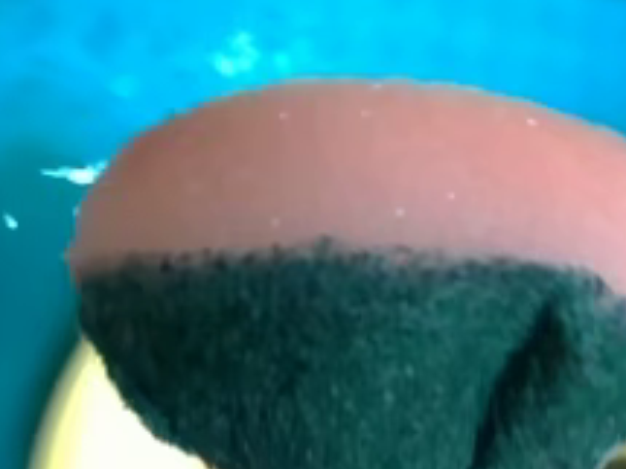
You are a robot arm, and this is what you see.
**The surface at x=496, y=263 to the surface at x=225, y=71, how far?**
20.0 cm.

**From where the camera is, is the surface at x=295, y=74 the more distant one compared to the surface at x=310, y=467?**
Yes.

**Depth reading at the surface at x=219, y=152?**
7.4 cm.

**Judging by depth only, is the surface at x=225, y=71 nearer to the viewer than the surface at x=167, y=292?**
No.

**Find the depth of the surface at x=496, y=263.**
6.7 cm.

